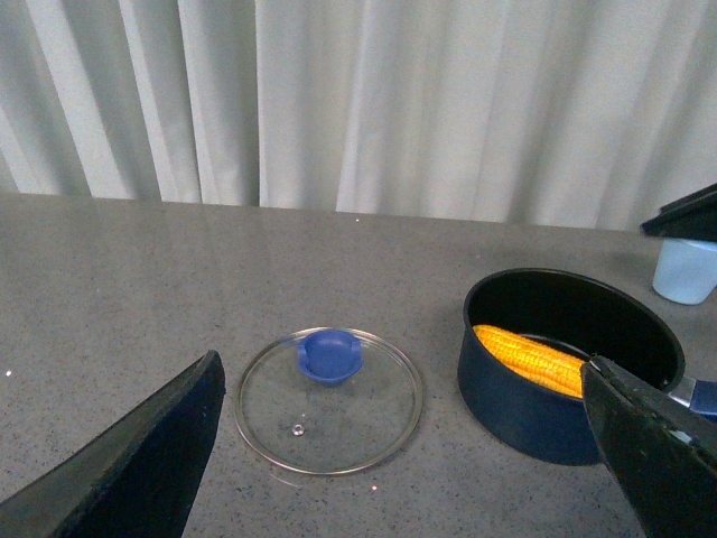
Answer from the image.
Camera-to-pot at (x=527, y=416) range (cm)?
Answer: The pot at (x=527, y=416) sits about 33.2 cm away.
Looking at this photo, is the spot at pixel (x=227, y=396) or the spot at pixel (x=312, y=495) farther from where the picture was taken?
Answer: The spot at pixel (x=227, y=396), it's more distant.
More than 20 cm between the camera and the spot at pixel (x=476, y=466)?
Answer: Yep.
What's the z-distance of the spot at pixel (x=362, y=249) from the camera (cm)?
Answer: I'd estimate 64.4 cm.
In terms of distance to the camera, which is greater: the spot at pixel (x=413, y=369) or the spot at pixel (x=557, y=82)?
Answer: The spot at pixel (x=557, y=82) is deeper.
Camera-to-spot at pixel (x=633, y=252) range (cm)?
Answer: That's 65.2 cm.
